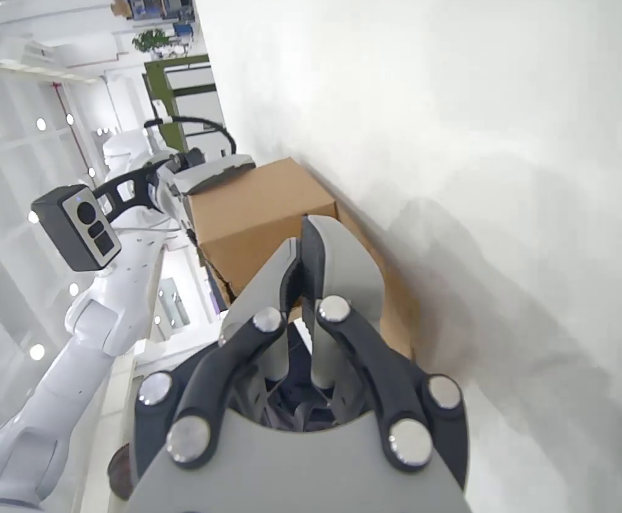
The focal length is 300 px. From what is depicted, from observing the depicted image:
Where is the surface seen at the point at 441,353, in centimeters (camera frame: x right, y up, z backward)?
(5.5, -4.2, -12.6)

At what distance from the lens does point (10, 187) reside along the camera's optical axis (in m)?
4.40

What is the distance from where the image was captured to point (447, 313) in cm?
11.3

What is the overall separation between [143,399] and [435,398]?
0.06 metres

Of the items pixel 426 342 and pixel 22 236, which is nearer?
pixel 426 342

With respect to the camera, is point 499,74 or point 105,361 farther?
point 105,361

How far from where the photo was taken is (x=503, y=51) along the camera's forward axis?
0.193ft

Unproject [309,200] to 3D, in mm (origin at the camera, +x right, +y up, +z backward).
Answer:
(-2, 32, -167)

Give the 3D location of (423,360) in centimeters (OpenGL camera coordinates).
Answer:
(5.3, -5.0, -14.3)

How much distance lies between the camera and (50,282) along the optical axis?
487.7 cm

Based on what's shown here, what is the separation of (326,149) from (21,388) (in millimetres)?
5921

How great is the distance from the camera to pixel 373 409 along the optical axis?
0.07 metres

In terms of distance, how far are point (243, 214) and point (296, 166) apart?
0.06m

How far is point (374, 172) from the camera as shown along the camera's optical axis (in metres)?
0.13

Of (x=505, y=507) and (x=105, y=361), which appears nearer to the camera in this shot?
(x=505, y=507)

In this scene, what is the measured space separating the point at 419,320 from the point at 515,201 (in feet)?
0.26

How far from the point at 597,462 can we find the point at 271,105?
0.932ft

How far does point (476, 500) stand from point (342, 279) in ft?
0.44

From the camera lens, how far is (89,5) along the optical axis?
4.12 metres

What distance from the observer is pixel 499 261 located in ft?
0.27

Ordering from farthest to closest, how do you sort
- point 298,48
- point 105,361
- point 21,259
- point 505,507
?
point 21,259 > point 105,361 > point 298,48 > point 505,507

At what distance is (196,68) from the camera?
0.99 m

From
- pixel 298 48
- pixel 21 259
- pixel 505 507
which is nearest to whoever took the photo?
pixel 505 507
